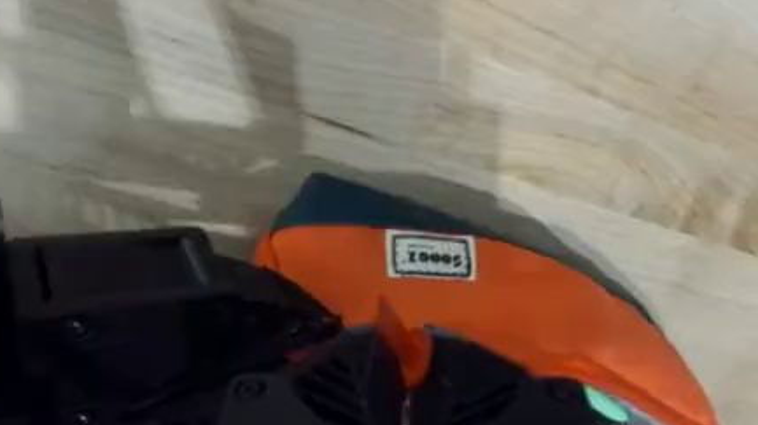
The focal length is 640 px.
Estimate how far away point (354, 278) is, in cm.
24.2
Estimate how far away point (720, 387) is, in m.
0.398
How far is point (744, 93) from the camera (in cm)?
29.6
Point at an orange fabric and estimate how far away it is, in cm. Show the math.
Pixel: (533, 308)
Opposite edges: (273, 233), (689, 371)
Apparent size = sqrt((689 - 273)^2 + (371 - 233)^2) = 438 px
True size: about 19.7 cm
Depth = focal length * true size / apparent size = 640 * 19.7 / 438 = 28.8 cm
